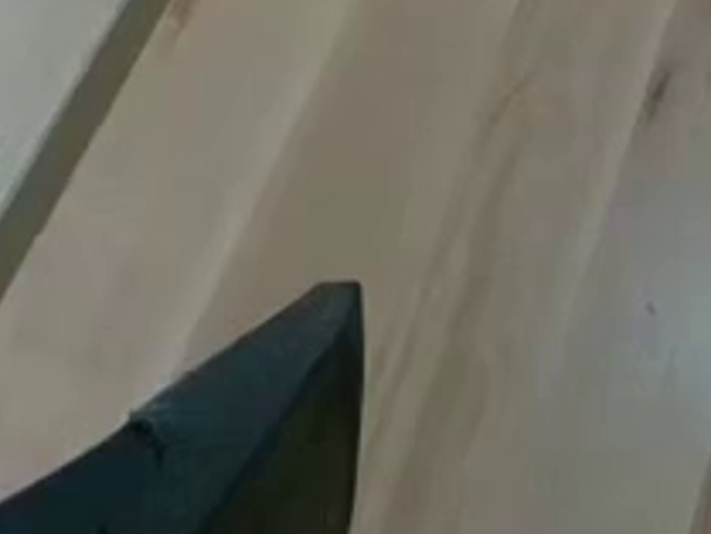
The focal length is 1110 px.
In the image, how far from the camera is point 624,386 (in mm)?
281

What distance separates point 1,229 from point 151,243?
0.157m

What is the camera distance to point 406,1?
1.068 ft

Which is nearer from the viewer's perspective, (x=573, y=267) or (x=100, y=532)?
(x=100, y=532)

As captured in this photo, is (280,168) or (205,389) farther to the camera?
(280,168)

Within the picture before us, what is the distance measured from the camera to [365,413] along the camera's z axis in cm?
28.6

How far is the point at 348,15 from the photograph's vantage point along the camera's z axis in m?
0.325

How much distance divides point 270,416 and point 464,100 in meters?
0.245

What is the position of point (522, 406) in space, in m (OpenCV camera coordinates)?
(0.043, 0.035, 0.283)

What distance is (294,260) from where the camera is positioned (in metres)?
0.301

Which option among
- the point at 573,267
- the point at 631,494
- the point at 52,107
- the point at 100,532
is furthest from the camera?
the point at 573,267

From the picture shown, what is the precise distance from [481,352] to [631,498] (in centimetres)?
5.2

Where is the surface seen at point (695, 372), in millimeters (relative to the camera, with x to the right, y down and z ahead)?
(88, 27, 280)

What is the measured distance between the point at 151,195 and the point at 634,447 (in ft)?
0.479

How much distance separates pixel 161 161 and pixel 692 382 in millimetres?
156

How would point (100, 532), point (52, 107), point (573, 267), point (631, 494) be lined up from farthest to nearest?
point (573, 267)
point (631, 494)
point (52, 107)
point (100, 532)

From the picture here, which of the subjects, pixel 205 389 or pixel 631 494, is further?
pixel 631 494

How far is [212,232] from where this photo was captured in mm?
306

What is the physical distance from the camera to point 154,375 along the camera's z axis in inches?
11.59

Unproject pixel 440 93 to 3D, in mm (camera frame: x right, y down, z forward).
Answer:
(25, -50, 314)

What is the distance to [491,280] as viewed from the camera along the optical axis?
0.294 meters

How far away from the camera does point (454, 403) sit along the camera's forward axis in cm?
28.4
